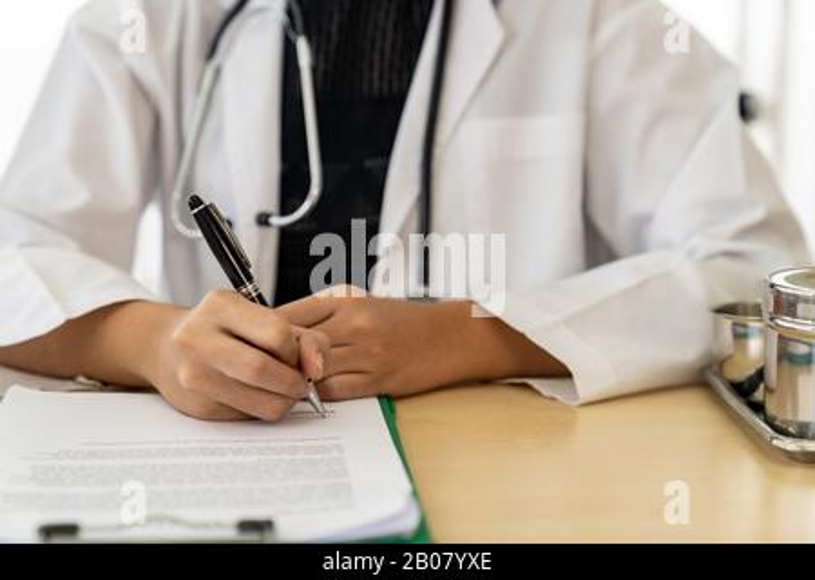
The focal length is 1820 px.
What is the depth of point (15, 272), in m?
1.11
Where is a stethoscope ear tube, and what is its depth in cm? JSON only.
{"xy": [310, 144], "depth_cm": 126.2}
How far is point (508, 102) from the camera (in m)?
1.30
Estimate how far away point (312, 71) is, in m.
1.32
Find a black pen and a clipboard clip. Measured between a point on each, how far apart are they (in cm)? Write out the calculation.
Black pen: pixel (236, 265), depth ~ 102.6 cm
Clipboard clip: pixel (162, 531), depth ~ 81.6 cm
Offset in the image plane ~ 12.3 cm
Depth offset = 102.6 - 81.6 = 21.0 cm
Straight-line distance = sqrt(offset in the image plane**2 + depth offset**2) = sqrt(12.3**2 + 21.0**2) = 24.3 cm
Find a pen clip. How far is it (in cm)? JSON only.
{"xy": [230, 236], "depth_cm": 102.2}
